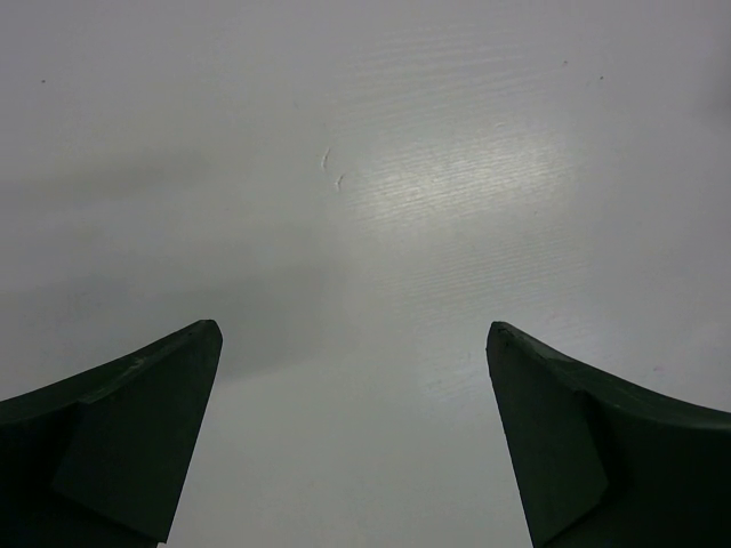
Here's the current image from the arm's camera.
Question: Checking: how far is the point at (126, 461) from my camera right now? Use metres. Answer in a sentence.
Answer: The point at (126, 461) lies at roughly 0.093 m from the camera.

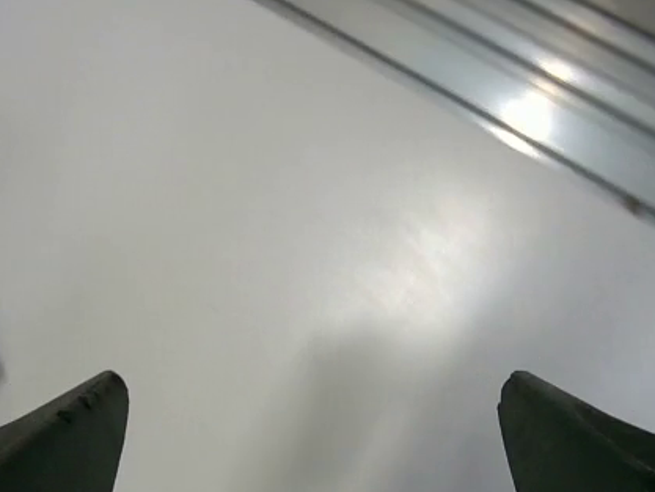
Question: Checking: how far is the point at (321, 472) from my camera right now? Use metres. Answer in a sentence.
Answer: The point at (321, 472) lies at roughly 0.266 m from the camera.

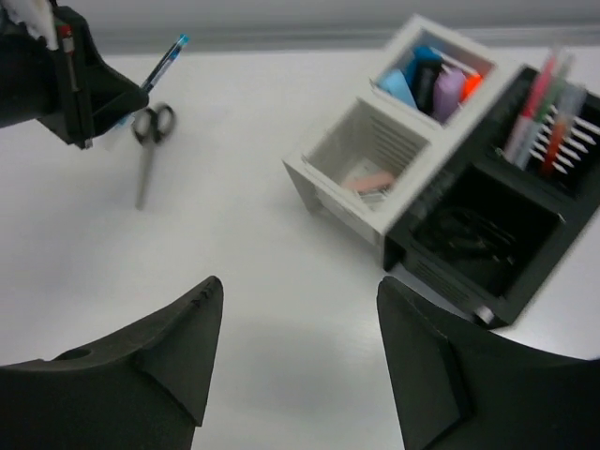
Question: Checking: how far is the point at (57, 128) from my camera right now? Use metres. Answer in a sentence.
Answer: The point at (57, 128) lies at roughly 0.286 m from the camera.

